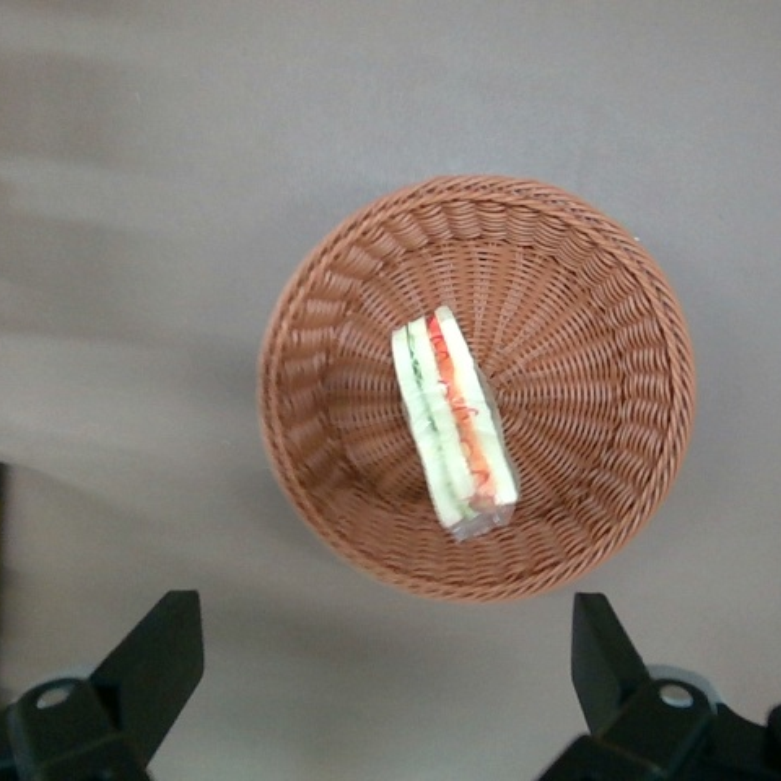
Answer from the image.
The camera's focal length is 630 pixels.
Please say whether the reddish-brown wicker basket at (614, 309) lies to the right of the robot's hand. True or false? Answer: true
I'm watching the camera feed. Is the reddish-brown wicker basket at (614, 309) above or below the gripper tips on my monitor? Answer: In the frame, the reddish-brown wicker basket at (614, 309) is above the gripper tips.
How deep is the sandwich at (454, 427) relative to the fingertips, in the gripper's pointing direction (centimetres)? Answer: It's 22.4 centimetres.
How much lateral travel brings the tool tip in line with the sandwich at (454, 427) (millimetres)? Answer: Maybe 23 millimetres right.
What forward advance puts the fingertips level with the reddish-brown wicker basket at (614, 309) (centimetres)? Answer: That'd be 29.4 centimetres.
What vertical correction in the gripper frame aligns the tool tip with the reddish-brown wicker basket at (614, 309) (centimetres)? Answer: It's 6.7 centimetres up.
